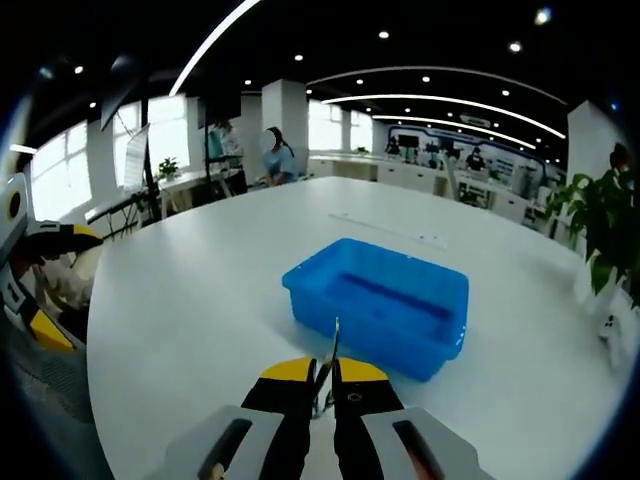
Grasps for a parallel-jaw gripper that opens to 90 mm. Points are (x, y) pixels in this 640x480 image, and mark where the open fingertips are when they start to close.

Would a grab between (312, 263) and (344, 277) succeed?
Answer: Yes

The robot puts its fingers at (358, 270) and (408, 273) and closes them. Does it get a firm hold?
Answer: No

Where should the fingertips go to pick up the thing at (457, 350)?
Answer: [[432, 332], [468, 346]]

